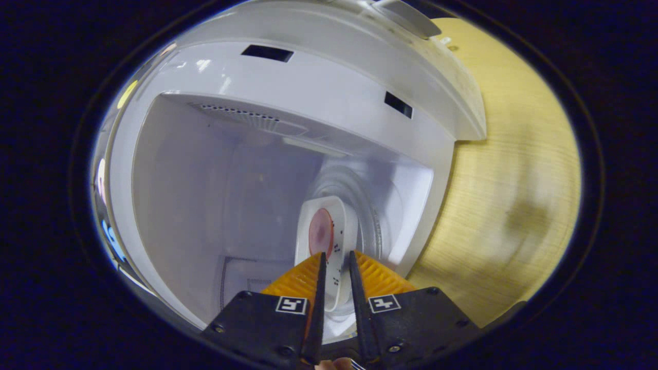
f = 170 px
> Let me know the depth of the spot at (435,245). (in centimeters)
About 12.2 cm from the camera.
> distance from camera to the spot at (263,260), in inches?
I'd say 14.0 in.
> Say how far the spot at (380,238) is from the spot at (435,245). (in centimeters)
About 5.5 cm apart.
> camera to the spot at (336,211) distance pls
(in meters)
The depth is 0.160 m.
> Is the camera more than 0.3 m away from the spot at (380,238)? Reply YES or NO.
NO
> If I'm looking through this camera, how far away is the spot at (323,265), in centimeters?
Around 11.3 cm.
